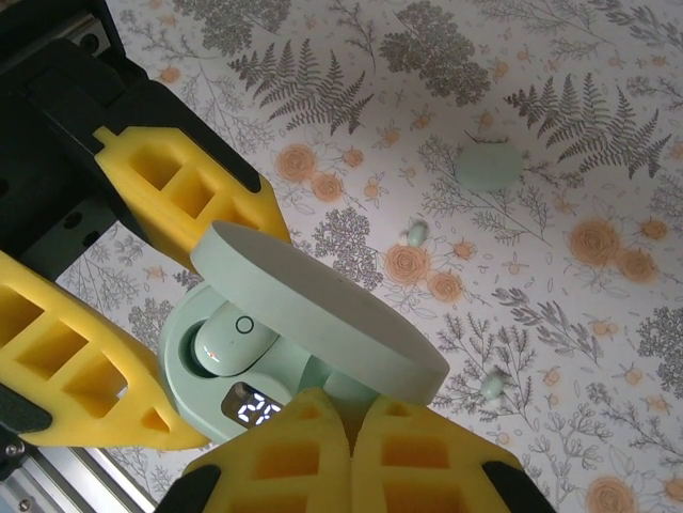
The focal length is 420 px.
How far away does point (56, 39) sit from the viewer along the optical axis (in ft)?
0.346

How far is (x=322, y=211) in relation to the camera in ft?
1.334

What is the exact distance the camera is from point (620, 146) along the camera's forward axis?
39.7 cm

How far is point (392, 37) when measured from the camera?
436 millimetres

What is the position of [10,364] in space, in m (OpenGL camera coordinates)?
(-0.067, -0.022, -0.083)

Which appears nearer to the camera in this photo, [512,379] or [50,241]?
[50,241]

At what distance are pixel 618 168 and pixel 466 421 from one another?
10.91 inches

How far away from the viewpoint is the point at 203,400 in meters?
0.094

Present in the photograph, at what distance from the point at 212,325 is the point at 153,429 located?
0.027m

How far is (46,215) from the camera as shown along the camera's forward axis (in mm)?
123

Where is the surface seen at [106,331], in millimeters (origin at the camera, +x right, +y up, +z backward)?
(-53, -17, -92)

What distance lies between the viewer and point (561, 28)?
424mm

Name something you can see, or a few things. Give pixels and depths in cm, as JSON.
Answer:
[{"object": "case", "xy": [187, 369], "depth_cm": 9.6}, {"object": "seated earbud", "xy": [229, 340], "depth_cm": 9.4}]

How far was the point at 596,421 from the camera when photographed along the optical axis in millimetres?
354

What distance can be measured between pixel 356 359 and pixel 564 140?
0.413 meters

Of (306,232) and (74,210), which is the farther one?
(306,232)

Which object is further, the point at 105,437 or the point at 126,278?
the point at 126,278

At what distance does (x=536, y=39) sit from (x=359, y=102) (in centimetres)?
19.4
